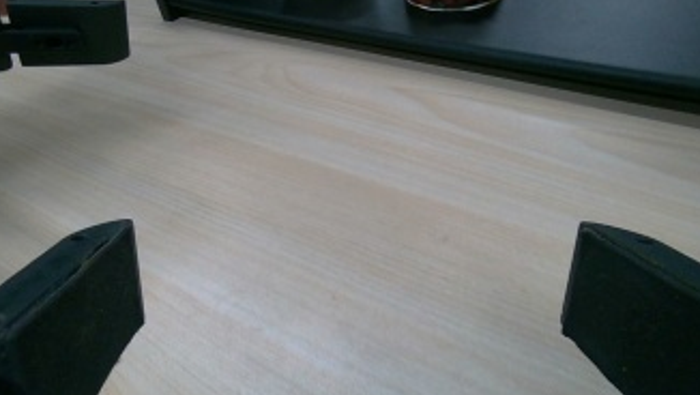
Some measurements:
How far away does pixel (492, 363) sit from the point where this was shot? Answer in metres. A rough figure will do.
In this image, the depth of pixel (492, 363) is roughly 0.14 metres.
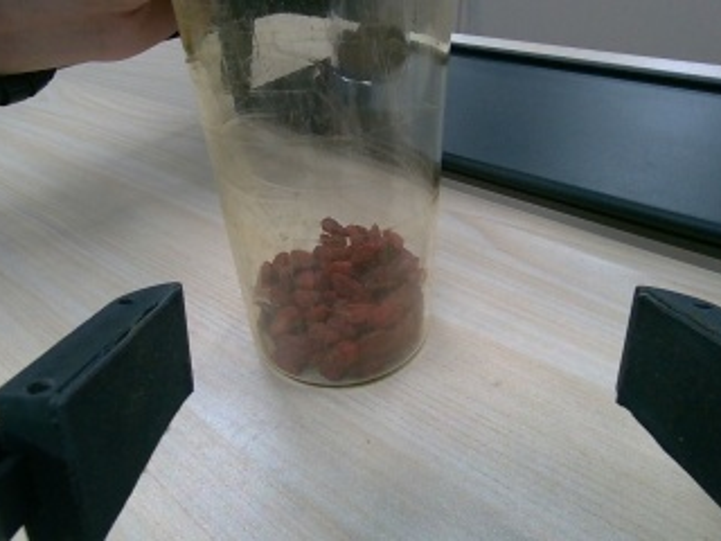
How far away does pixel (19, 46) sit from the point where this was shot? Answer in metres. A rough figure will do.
In this image, the depth of pixel (19, 46) is roughly 0.22 metres.
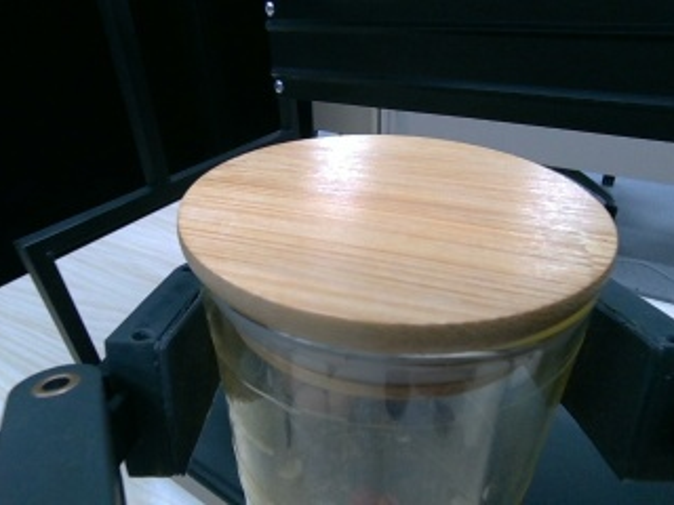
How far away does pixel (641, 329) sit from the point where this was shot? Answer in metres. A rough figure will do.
In this image, the depth of pixel (641, 329) is roughly 0.07 metres.
